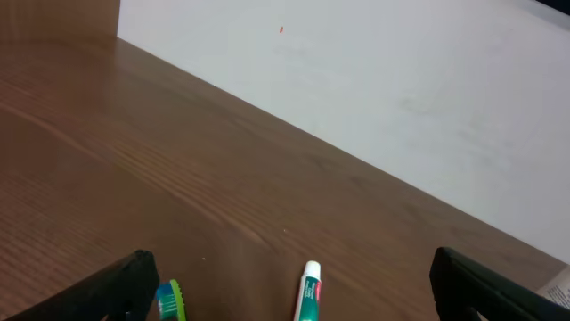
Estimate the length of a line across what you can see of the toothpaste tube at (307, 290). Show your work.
True size ≈ 2.2 cm
Endpoints: (298, 290), (320, 292)
Apparent size = √((320 - 298)² + (292 - 290)²) = 22 px
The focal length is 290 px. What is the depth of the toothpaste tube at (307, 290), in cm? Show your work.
Depth = focal length · true size / apparent size = 290 · 2.2 / 22 = 29.0 cm
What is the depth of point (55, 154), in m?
0.317
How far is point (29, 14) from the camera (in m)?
0.482
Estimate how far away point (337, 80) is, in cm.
57.2
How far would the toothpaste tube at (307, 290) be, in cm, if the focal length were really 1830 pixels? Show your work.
Depth = focal length · true size / apparent size = 1830 · 2.2 / 22 = 183.0 cm
